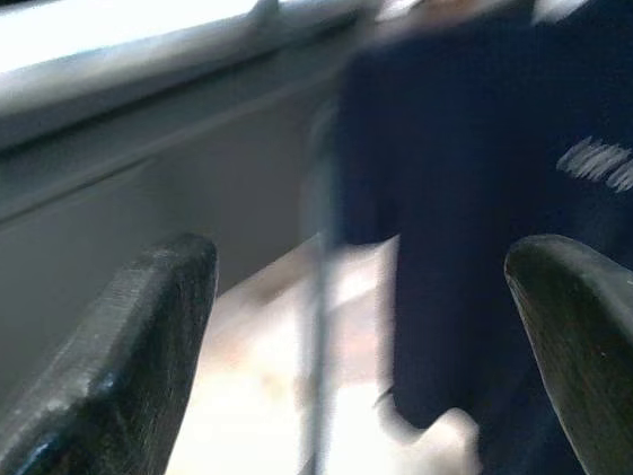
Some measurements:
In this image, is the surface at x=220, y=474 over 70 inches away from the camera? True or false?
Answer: false
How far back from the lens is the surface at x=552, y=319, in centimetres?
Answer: 8 centimetres
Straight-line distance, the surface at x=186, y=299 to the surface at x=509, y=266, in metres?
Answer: 0.07 metres
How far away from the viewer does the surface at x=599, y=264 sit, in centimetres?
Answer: 8 centimetres
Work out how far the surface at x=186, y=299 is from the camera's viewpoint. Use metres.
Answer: 0.08 metres
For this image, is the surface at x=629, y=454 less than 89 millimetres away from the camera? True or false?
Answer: true
